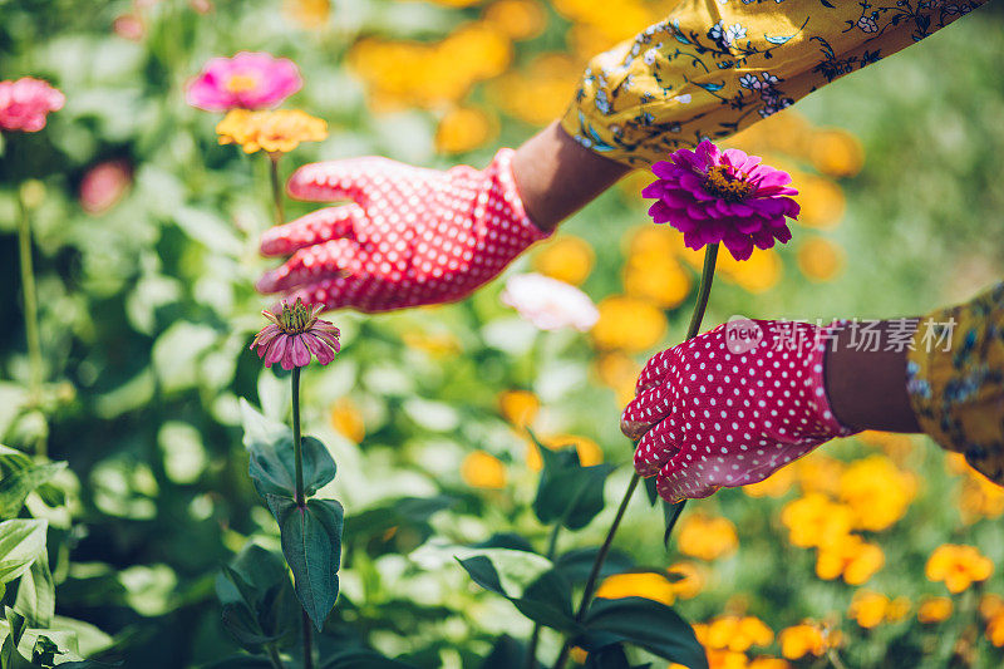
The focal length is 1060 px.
Input: How far does the magenta zinnia flower at pixel (723, 198) extend at its longest? Give it in cm.
Output: 9.2
Input: Test: the green leaf at pixel (311, 550) width greater than 6.1 cm?
Output: no
Input: For this image, determine the depth of the magenta zinnia flower at pixel (723, 198). Give it in cm.
Output: 65.0
Input: I'd like to know the width of the flower stem at pixel (301, 502). Give it in cm.
Output: 0.5
Input: Give me the longest visible dimension of the green leaf at pixel (311, 550). Give it in cm.
Output: 8.0
Input: If you stretched a string from the green leaf at pixel (311, 550) straight to the glove cuff at pixel (510, 200), how long would it be? Give it in cm.
Output: 32.3
